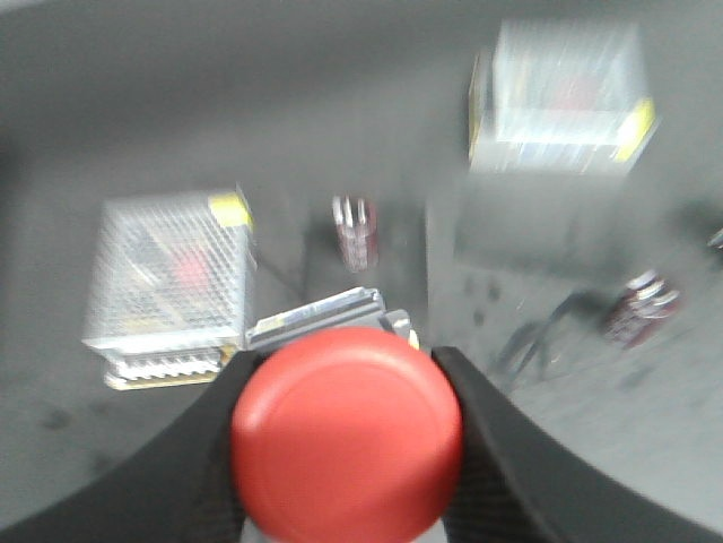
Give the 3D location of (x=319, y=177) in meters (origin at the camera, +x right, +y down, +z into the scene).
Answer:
(-0.026, -0.062, 0.500)

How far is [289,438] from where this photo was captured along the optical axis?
0.289 feet

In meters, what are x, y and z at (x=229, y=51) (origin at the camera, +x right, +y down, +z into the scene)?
(-0.130, -0.215, 0.617)

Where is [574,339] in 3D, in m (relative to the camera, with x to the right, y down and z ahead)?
(0.158, 0.065, 0.393)

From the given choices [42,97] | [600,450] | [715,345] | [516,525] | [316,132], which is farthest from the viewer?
[42,97]

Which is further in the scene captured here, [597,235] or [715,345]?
[597,235]

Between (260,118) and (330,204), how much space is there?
13.4cm

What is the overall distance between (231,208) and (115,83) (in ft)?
0.890

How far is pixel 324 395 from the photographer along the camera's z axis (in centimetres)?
9.0

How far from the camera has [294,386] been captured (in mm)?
90

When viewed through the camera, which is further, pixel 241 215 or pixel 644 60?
pixel 644 60

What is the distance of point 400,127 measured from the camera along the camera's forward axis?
20.74 inches

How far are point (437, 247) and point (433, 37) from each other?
27.2cm

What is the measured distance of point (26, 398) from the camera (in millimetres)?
401

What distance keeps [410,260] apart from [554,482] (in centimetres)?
37.4

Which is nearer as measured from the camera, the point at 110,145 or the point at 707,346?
the point at 707,346

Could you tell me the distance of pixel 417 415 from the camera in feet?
0.295

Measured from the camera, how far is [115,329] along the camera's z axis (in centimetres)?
38.2

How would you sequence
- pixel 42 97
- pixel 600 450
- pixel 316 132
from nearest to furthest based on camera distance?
pixel 600 450 → pixel 316 132 → pixel 42 97

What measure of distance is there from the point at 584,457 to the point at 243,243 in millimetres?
269

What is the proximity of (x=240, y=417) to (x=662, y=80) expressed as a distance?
0.576 m

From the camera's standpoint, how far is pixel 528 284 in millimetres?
420

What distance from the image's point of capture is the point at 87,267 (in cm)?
46.4
